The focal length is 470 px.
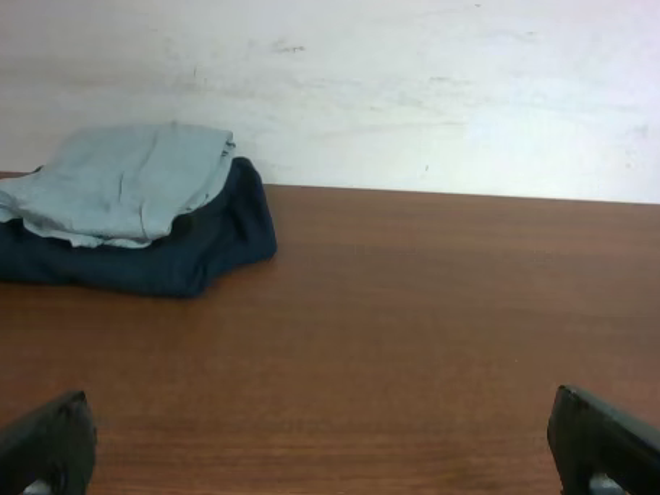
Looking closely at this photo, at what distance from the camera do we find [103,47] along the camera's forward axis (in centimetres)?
54.2

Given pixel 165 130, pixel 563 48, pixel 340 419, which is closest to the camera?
pixel 340 419

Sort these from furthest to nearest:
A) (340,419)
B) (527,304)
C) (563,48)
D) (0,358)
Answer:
1. (563,48)
2. (527,304)
3. (0,358)
4. (340,419)

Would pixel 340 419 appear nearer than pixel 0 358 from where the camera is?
Yes

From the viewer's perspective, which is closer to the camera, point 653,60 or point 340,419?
point 340,419

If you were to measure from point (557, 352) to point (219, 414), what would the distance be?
0.859 ft

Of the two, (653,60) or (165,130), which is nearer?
(165,130)

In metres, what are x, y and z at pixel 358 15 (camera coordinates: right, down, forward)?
(0.031, -0.261, 0.525)

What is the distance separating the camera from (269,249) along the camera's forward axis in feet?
1.506

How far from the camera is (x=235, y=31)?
20.99 inches

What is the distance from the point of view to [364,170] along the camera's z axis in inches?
24.41

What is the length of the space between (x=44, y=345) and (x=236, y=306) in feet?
0.475

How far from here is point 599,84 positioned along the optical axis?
564 mm

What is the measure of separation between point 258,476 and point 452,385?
149mm

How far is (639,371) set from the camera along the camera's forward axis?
359 millimetres

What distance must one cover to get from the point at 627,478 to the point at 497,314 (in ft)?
1.156

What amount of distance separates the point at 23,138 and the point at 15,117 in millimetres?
26

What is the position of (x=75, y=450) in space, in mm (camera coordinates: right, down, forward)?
(-48, 39, 88)

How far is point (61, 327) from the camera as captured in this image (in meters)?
0.360

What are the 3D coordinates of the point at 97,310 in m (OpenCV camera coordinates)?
(-0.190, 0.051, 0.380)

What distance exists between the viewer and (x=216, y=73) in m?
0.557

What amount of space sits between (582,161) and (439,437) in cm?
47.2

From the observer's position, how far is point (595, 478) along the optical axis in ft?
0.269
